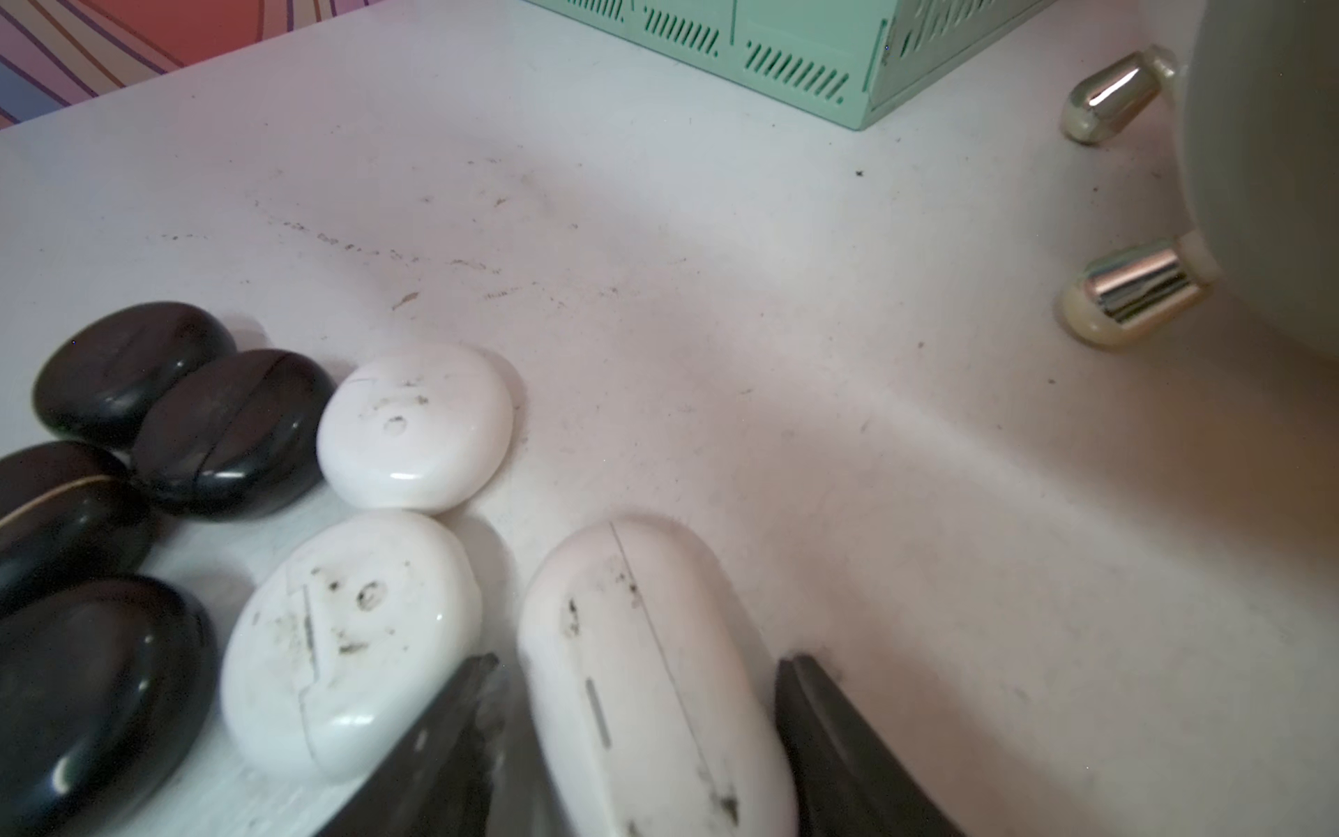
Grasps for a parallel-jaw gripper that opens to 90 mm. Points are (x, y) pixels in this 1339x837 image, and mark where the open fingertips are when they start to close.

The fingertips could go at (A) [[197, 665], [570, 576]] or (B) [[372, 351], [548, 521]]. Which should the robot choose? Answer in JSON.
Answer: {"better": "B", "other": "blocked"}

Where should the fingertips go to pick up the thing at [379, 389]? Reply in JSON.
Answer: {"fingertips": [[291, 525], [532, 530]]}

